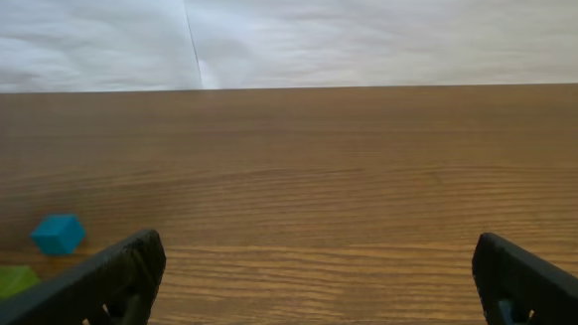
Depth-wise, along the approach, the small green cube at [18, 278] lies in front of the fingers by 10.1 cm.
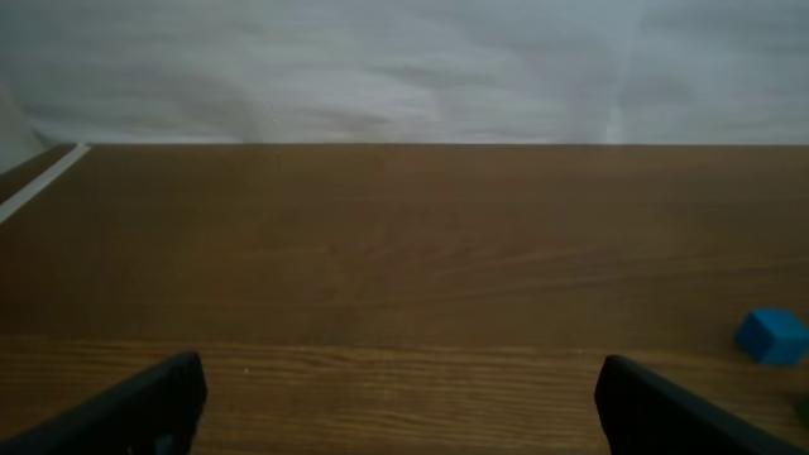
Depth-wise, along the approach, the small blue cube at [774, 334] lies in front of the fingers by 15.8 cm.
